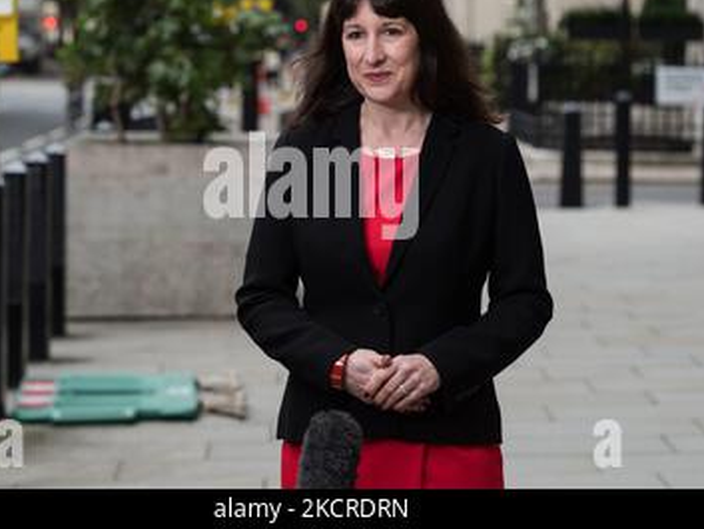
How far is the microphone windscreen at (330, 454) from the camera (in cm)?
305.3
